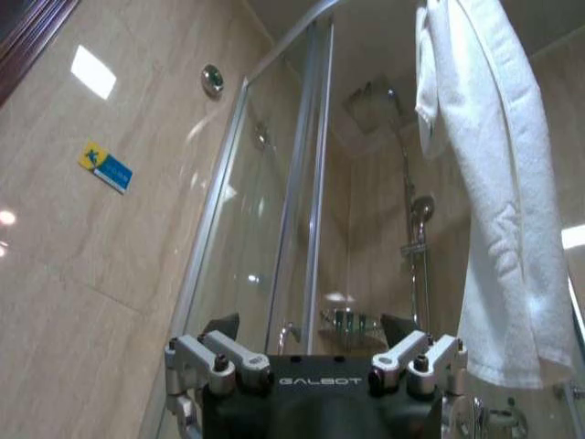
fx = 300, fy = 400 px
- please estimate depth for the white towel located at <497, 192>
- Around 516 millimeters.
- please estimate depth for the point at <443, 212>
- Around 1401 millimeters.
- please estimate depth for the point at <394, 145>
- Around 1749 millimeters.
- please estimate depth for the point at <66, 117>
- Around 758 millimeters.
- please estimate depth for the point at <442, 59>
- Around 705 millimeters.
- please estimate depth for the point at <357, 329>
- Around 1423 millimeters.
